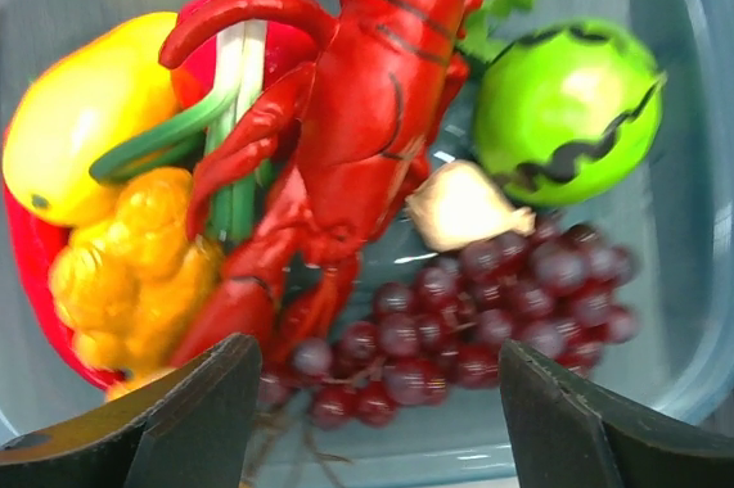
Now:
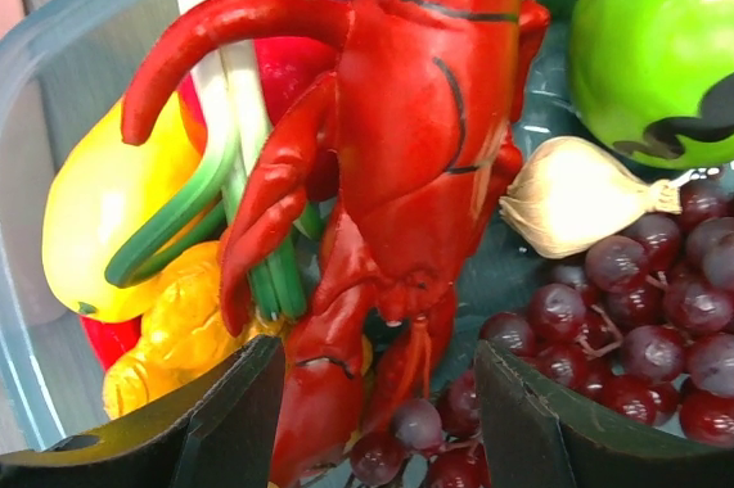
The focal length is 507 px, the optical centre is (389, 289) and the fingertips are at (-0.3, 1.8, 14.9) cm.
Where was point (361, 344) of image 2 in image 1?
[282, 280]
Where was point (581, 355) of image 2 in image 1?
[447, 326]
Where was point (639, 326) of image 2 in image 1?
[489, 309]
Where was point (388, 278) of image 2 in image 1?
[318, 226]
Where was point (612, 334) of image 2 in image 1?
[472, 315]
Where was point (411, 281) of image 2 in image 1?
[334, 233]
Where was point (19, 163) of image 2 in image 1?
out of view
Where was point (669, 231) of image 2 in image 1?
[521, 247]
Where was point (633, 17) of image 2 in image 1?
[520, 88]
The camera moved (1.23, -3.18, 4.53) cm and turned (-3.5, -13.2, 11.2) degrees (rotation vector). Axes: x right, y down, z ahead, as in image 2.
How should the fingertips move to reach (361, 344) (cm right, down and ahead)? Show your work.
Match in image 1: (282, 280)
Lens distortion: small
Without the rotation = (282, 280) rotated by (3.5, 13.2, -11.2) degrees = (397, 259)
Disparity in y = 259 - 344 = -85 px
Pixels from centre = 259 - 289 = -30 px
Depth = (focal length × move down - pixels from centre × move ahead) / disparity = (507 × (-3.18) - (-30) × 4.53) / (-85) = (-1612.26 - (-135.9)) / (-85) = -1476.36 / (-85) = 17.4 cm
Right of the camera = (x - centre x) × depth / focal length = (361 - 389) × 17.4 / 507 = -1.0 cm
Down from the camera = (y - centre y) × depth / focal length = (344 - 289) × 17.4 / 507 = 1.9 cm
Offset = (right, down, depth) - fingertips = (-1.0, 1.9, 17.4) - (-0.3, 1.8, 14.9) = (-0.7, 0.1, 2.5) cm
Would closing now pinch that exact spot? no
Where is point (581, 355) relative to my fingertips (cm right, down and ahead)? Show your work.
Match in image 1: (447, 326)
Lens distortion: small
Without the rotation = (447, 326) rotated by (3.5, 13.2, -11.2) degrees = (573, 272)
Disparity in y = 272 - 355 = -83 px
Pixels from centre = 272 - 289 = -17 px
Depth = (focal length × move down - pixels from centre × move ahead) / disparity = (507 × (-3.18) - (-17) × 4.53) / (-83) = (-1612.26 - (-77.01)) / (-83) = -1535.25 / (-83) = 18.5 cm
Right of the camera = (x - centre x) × depth / focal length = (581 - 389) × 18.5 / 507 = 7.0 cm
Down from the camera = (y - centre y) × depth / focal length = (355 - 289) × 18.5 / 507 = 2.4 cm
Offset = (right, down, depth) - fingertips = (7.0, 2.4, 18.5) - (-0.3, 1.8, 14.9) = (7.3, 0.6, 3.6) cm
Would closing now pinch that exact spot? no
